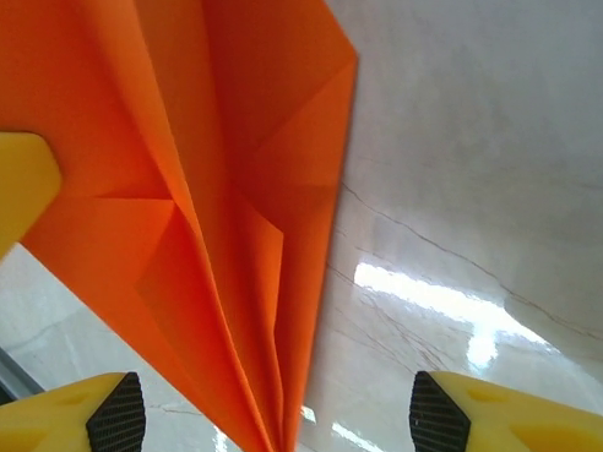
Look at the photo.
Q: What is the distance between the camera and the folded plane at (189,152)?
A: Close to 11.5 cm.
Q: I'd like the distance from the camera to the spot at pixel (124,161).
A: It's about 12.4 cm away.
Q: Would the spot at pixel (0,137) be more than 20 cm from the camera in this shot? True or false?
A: false
